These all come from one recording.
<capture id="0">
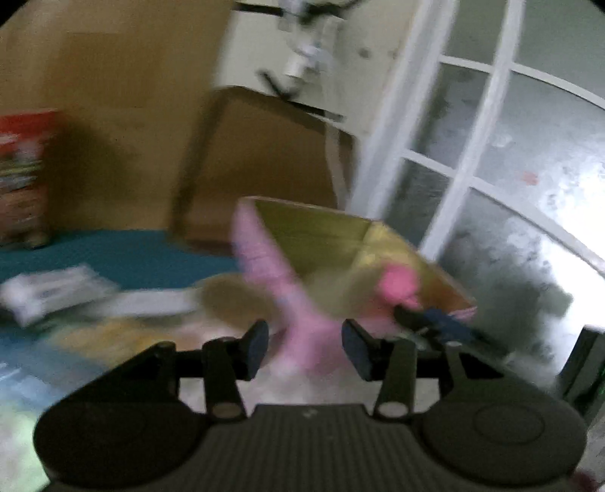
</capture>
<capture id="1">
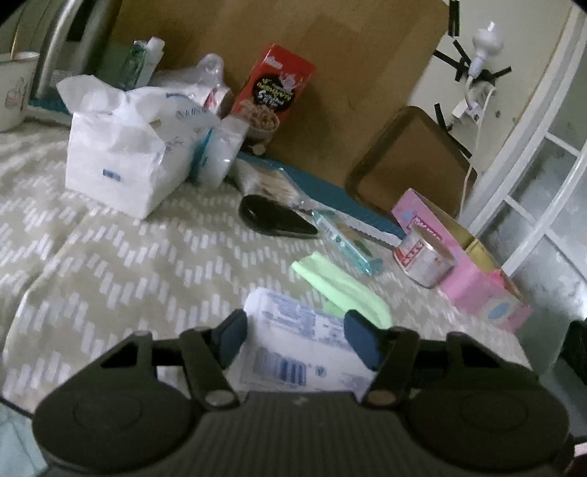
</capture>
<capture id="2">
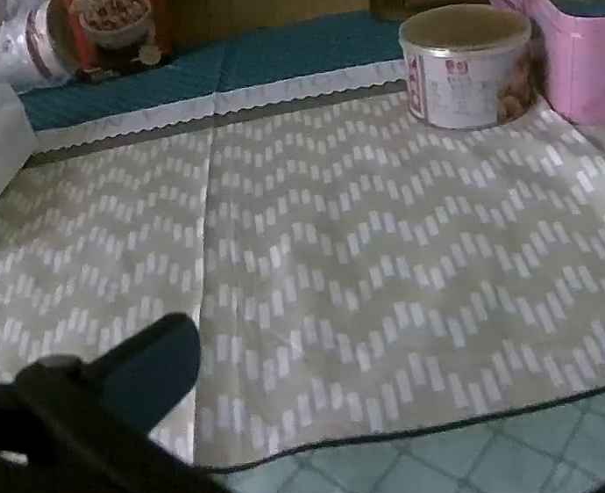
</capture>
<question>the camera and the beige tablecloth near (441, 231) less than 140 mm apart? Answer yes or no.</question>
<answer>no</answer>
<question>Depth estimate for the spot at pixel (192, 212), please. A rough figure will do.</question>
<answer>approx. 371 mm</answer>
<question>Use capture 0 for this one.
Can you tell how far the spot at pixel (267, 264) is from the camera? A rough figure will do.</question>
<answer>approx. 309 mm</answer>
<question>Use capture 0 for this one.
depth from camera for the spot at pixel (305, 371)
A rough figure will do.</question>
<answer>approx. 254 mm</answer>
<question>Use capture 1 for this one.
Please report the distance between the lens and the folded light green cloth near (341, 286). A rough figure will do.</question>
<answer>approx. 227 mm</answer>
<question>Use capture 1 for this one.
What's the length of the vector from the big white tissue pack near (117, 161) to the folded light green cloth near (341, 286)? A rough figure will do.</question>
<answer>approx. 197 mm</answer>
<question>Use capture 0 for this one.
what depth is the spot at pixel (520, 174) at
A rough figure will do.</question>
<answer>approx. 384 mm</answer>
